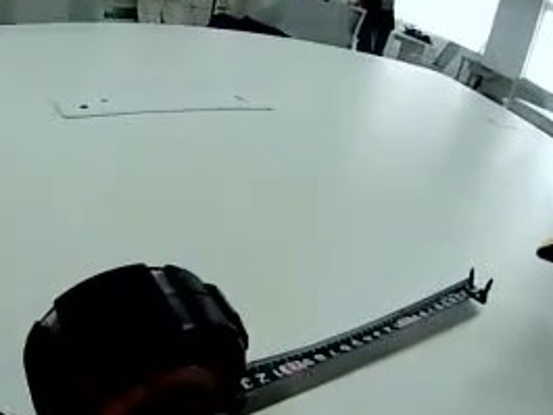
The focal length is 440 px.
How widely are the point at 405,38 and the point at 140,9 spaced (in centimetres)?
358.8

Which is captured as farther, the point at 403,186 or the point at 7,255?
the point at 403,186

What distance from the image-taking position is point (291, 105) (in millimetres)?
666

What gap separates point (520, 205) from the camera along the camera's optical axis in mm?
621

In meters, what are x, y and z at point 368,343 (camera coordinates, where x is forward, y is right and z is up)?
(0.258, 0.058, -0.081)

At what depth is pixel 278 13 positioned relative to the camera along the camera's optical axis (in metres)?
1.875

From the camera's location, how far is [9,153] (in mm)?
343

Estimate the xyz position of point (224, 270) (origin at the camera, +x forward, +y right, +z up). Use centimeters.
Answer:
(29.0, -3.5, -4.2)

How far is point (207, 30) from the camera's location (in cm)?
111.6

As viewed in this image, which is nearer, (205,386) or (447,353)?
(205,386)

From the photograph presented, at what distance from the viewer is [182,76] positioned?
66.4 centimetres

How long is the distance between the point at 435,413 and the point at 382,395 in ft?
0.121

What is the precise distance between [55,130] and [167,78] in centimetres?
26.6

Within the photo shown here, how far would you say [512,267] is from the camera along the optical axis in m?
0.427

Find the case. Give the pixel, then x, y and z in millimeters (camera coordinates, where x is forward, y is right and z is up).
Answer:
(138, 361), at (123, -41, -47)

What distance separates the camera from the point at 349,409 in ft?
0.718

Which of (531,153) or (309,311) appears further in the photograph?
(531,153)

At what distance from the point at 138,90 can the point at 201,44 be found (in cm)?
42.1
